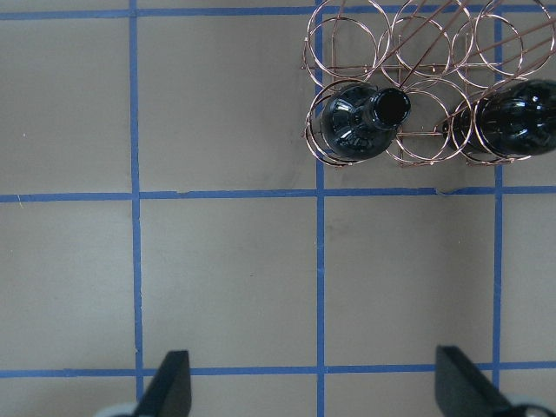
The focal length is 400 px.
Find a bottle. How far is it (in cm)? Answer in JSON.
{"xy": [375, 116], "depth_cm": 28.0}
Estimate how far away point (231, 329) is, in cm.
54.1
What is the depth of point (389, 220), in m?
0.536
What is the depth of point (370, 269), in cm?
53.8
